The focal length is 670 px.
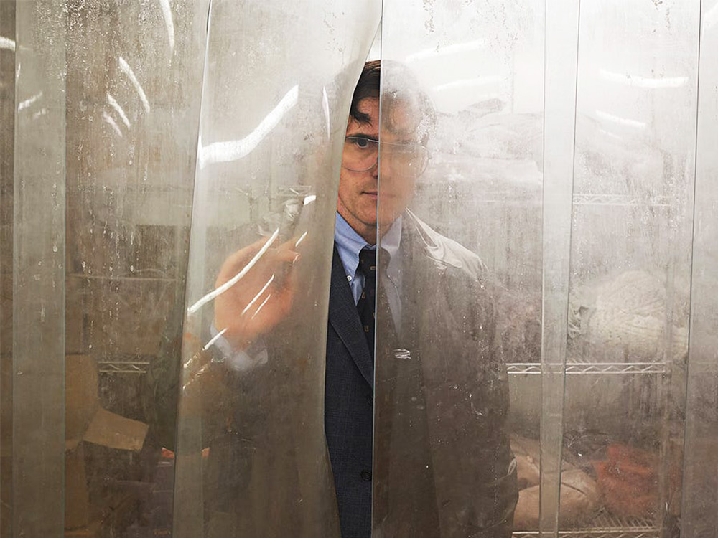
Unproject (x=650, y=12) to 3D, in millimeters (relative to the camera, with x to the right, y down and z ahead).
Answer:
(493, -433, 1131)

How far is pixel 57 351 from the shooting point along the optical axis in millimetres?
1084

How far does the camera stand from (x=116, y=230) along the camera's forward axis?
1.09 metres

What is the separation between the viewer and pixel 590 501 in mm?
1148

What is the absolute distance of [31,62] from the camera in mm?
1063

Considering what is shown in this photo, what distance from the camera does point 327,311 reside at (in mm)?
1106

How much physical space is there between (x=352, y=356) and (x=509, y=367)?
0.29 meters

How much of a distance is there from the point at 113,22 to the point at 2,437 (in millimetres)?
695

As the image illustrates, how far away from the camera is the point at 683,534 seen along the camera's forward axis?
1.16 m

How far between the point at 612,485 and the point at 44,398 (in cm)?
96

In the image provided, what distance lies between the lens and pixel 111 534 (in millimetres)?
1099

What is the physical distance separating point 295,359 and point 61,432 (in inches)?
15.7

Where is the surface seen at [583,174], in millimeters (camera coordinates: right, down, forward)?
(378, -159, 1129)

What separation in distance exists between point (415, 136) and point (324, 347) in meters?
0.38

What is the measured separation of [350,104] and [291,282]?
1.00ft

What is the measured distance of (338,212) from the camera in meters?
1.35

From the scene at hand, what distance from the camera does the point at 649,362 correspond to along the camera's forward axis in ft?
3.80

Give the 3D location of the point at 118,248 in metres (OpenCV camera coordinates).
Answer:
(-0.39, -0.03, 1.09)
